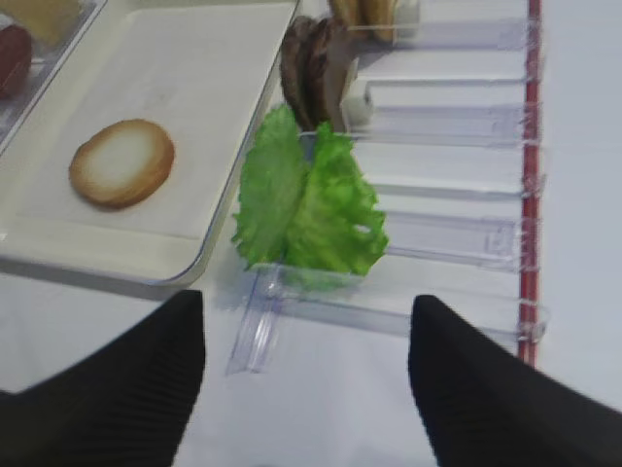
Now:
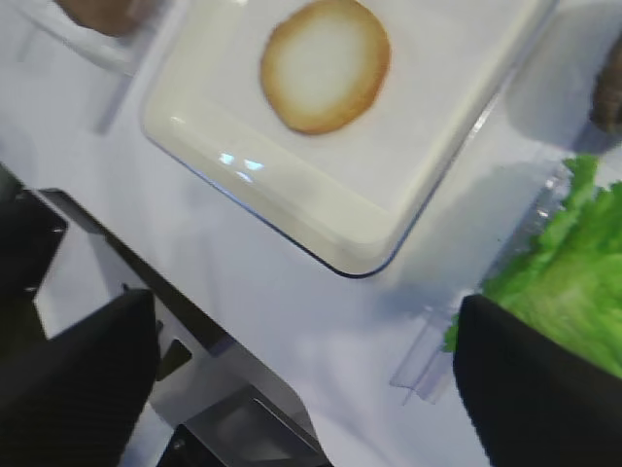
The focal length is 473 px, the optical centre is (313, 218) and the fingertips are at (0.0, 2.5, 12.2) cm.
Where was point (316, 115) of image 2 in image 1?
[122, 187]
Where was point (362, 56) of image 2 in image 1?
[152, 145]
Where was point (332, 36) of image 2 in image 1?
[128, 140]
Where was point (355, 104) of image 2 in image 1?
[152, 172]
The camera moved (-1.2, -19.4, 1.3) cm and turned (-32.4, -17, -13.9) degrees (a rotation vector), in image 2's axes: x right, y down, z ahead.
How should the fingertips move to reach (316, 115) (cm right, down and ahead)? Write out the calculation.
Match in image 1: (122, 187)
Lens distortion: small
Without the rotation = (122, 187) rotated by (32.4, 17, 13.9) degrees = (299, -151)
Disparity in y = -151 − 115 = -266 px
Pixels from centre = -151 − 218 = -369 px
Depth = (focal length × move down − pixels from centre × move ahead) ÷ disparity = (473 × (-19.4) − (-369) × 1.3) ÷ (-266) = (-9176.2 − (-479.7)) ÷ (-266) = -8696.5 ÷ (-266) = 32.7 cm
Right of the camera = (x − centre x) × depth ÷ focal length = (316 − 313) × 32.7 ÷ 473 = 0.2 cm
Down from the camera = (y − centre y) × depth ÷ focal length = (115 − 218) × 32.7 ÷ 473 = -7.1 cm
Offset = (right, down, depth) − fingertips = (0.2, -7.1, 32.7) − (0.0, 2.5, 12.2) = (0.2, -9.6, 20.5) cm
Between the fingers? no
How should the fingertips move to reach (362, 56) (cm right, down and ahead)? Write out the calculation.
Match in image 1: (152, 145)
Lens distortion: small
Without the rotation = (152, 145) rotated by (32.4, 17, 13.9) degrees = (341, -212)
Disparity in y = -212 − 56 = -268 px
Pixels from centre = -212 − 218 = -430 px
Depth = (focal length × move down − pixels from centre × move ahead) ÷ disparity = (473 × (-19.4) − (-430) × 1.3) ÷ (-268) = (-9176.2 − (-559)) ÷ (-268) = -8617.2 ÷ (-268) = 32.2 cm
Right of the camera = (x − centre x) × depth ÷ focal length = (362 − 313) × 32.2 ÷ 473 = 3.3 cm
Down from the camera = (y − centre y) × depth ÷ focal length = (56 − 218) × 32.2 ÷ 473 = -11.0 cm
Offset = (right, down, depth) − fingertips = (3.3, -11.0, 32.2) − (0.0, 2.5, 12.2) = (3.3, -13.5, 20.0) cm
Between the fingers? no
